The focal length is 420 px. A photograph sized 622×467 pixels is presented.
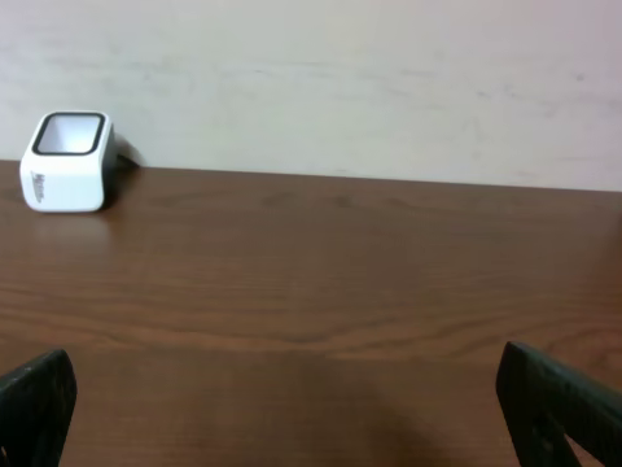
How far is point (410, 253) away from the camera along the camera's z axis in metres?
0.453

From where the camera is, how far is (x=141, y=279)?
37.6 cm

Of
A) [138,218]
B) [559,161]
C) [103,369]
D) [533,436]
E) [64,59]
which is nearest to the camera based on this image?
[533,436]

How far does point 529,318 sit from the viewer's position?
0.379 metres

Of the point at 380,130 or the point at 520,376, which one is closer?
the point at 520,376

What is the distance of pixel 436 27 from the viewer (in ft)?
1.705

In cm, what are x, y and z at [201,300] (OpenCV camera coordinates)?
(-9.5, 5.8, 35.9)

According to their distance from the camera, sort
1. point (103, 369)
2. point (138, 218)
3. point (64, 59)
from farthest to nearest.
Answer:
point (64, 59) > point (138, 218) > point (103, 369)

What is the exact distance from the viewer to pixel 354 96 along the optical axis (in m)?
0.556

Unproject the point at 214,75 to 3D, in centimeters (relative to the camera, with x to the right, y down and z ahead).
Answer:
(-12.5, -20.3, 53.3)

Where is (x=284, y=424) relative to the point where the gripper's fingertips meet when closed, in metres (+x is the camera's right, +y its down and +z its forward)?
(-0.010, 0.087, 0.171)

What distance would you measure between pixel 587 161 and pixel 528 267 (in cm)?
27.4

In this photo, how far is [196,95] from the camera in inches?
21.43

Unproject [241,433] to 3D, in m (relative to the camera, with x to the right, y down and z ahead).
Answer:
(-0.043, 0.124, 0.257)

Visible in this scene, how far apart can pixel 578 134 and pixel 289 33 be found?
41.5 cm

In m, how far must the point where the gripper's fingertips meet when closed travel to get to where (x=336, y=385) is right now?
0.215

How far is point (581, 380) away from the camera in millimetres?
76

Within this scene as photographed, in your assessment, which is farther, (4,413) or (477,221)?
(477,221)

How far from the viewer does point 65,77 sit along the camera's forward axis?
0.523 metres

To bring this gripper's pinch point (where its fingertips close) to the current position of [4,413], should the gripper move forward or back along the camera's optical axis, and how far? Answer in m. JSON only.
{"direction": "back", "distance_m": 0.028}

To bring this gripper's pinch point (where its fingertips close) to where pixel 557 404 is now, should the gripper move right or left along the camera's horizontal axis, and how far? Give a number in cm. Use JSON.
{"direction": "right", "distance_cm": 5.2}

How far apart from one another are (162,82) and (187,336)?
362mm

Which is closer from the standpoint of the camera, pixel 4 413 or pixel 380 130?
pixel 4 413

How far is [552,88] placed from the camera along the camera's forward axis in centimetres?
56.5

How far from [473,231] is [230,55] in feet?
1.205

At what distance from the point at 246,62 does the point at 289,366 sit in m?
0.389

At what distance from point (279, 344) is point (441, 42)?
0.423 meters
